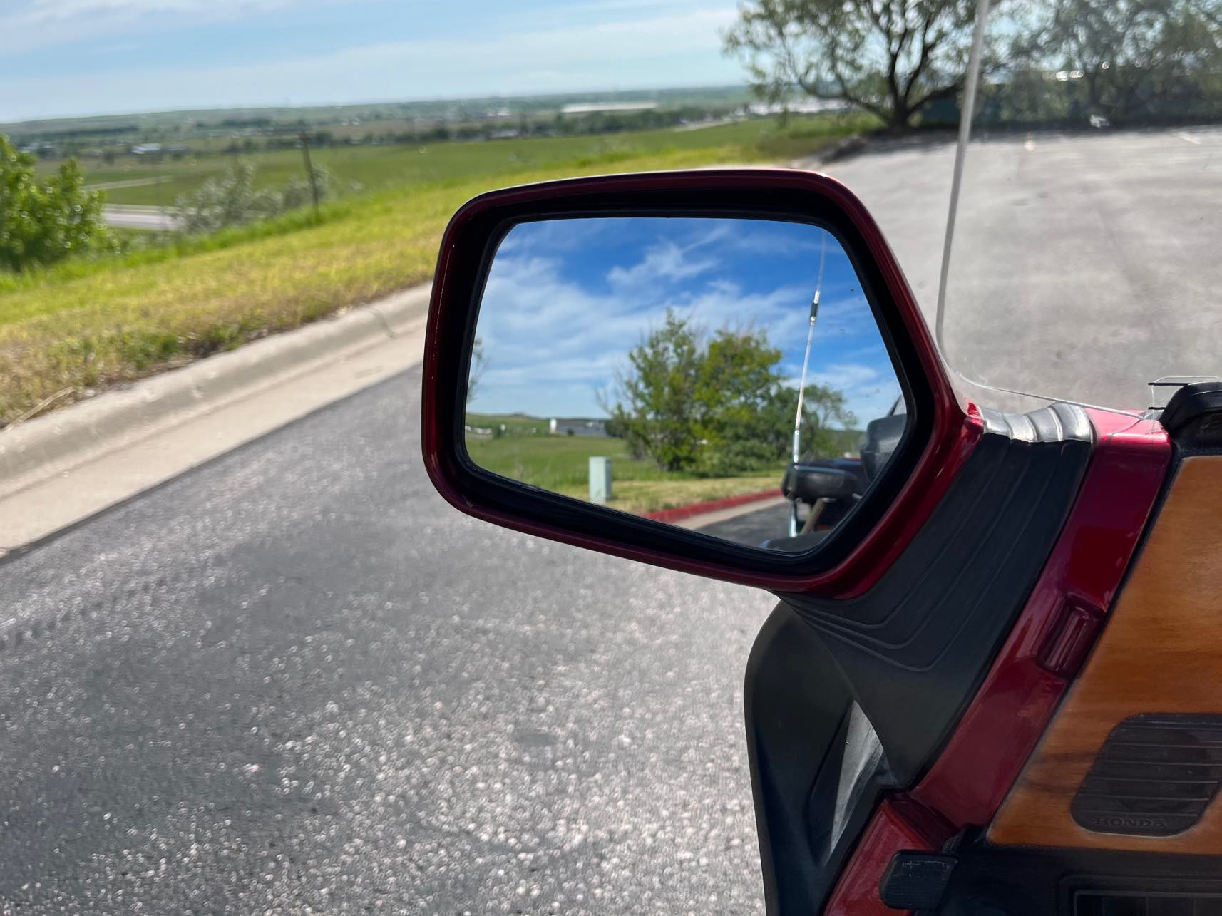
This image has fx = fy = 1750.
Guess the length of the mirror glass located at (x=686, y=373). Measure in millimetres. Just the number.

168

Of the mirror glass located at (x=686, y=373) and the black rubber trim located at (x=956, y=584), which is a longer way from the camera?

mirror glass

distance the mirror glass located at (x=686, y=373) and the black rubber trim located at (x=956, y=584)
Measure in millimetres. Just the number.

154

